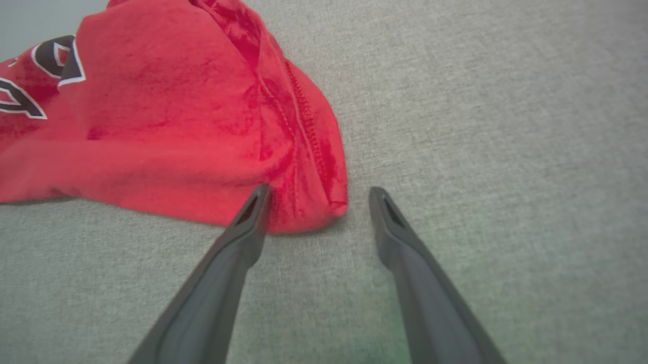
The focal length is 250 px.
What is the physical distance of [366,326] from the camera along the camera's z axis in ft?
0.287

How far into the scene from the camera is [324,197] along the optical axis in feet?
0.320

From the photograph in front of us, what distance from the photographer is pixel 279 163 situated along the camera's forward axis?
108mm

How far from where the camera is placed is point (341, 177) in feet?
0.346

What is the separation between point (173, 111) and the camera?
13.9cm

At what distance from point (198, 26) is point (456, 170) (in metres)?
0.150

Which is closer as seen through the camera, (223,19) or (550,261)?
(550,261)

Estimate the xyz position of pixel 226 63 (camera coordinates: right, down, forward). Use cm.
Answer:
(-5.2, -6.2, 13.3)

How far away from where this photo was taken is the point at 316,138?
4.29 inches

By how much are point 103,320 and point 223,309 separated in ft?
0.295

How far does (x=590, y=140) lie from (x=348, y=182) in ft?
0.325

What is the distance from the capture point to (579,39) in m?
0.109

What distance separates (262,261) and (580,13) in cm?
19.4

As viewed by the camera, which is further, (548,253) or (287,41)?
(287,41)

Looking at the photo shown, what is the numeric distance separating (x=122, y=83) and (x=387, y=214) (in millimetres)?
160

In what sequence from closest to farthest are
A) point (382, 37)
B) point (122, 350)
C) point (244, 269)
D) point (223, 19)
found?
point (244, 269), point (122, 350), point (382, 37), point (223, 19)

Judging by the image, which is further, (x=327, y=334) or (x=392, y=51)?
(x=392, y=51)

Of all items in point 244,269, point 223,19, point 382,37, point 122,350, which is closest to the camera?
point 244,269

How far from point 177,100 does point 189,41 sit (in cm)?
3.3

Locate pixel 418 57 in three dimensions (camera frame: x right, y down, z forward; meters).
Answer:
(0.048, -0.060, 0.122)

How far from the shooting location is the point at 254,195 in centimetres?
9.7

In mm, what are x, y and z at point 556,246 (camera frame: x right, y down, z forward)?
(84, 25, 85)

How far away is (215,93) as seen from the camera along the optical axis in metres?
0.135
